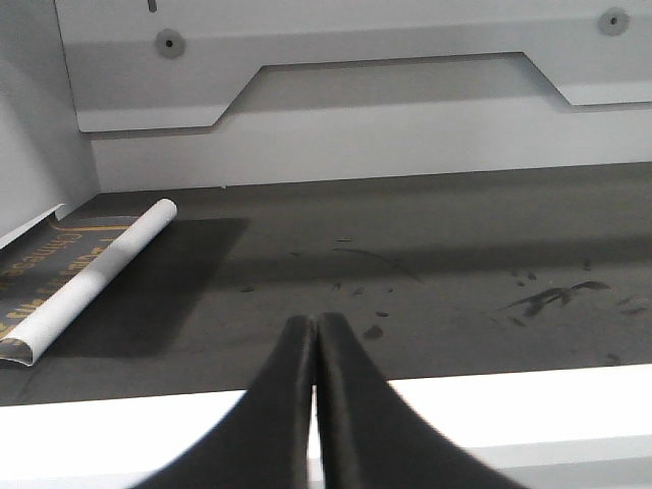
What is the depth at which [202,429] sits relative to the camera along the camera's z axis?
1.093ft

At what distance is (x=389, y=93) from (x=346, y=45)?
0.128 meters

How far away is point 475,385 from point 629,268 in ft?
1.083

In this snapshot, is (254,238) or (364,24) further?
(364,24)

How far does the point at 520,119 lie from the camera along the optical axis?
40.23 inches

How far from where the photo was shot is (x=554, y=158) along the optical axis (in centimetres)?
105.4

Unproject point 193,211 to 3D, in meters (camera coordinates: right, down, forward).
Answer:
(-0.213, -0.025, 0.884)

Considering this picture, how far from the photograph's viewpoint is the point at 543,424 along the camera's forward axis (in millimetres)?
325

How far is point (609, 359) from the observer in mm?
410

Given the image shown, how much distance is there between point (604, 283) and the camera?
537mm

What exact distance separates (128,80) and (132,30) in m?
0.092

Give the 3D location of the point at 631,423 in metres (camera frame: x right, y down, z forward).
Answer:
(0.204, 0.127, 0.321)

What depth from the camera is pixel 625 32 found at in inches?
37.65

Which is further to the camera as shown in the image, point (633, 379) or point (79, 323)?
point (79, 323)

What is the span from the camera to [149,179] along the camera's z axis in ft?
3.433

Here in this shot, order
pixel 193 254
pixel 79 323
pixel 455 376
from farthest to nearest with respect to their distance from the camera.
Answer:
pixel 193 254 → pixel 79 323 → pixel 455 376

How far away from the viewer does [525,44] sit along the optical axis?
0.957 metres

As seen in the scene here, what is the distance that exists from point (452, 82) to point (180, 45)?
530 millimetres

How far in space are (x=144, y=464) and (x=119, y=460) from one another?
0.017m

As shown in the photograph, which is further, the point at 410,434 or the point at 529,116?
the point at 529,116

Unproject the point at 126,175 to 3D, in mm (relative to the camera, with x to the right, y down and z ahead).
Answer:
(-388, -104, 1043)

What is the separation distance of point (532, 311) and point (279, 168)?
659 mm

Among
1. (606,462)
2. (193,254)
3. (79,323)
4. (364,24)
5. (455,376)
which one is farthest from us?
(364,24)
